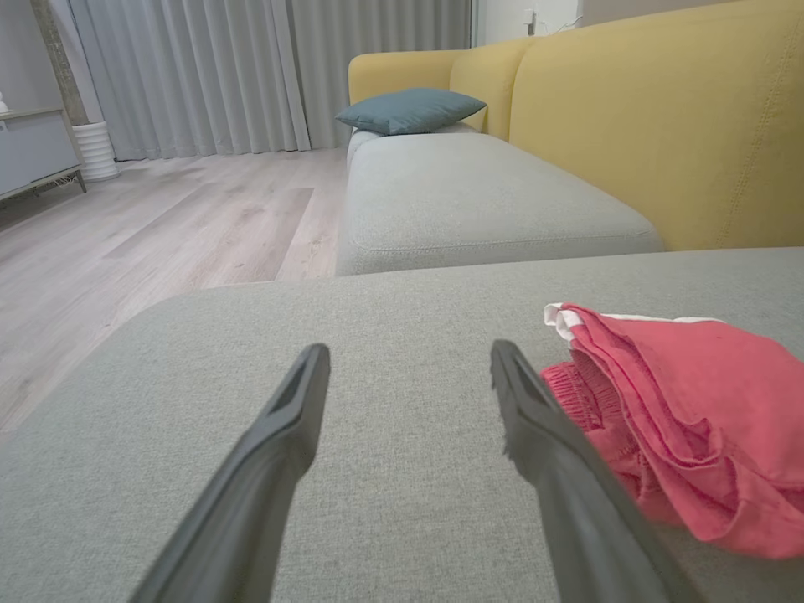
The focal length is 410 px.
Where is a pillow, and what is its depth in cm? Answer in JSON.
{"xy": [417, 110], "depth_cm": 161.9}
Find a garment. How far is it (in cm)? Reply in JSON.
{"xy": [748, 461], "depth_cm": 16.7}
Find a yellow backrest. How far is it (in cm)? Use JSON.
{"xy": [733, 111], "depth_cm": 58.6}
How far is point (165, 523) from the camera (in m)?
0.221
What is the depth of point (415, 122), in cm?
158.7
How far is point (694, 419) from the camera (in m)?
0.181
